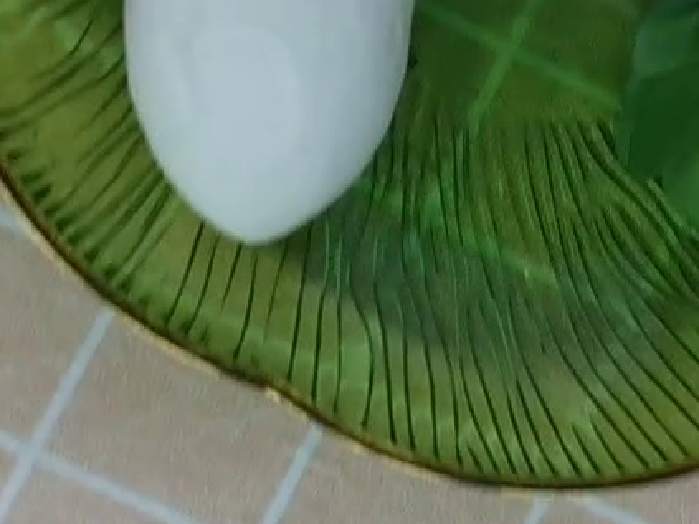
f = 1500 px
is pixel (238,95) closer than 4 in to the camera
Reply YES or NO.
NO.
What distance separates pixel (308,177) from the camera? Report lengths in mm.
About 277 mm.
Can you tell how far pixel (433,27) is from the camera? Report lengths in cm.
About 31 cm.
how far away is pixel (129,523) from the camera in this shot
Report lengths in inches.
About 12 in.
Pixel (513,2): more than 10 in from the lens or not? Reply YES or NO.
YES.
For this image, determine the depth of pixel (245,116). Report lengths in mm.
About 267 mm.
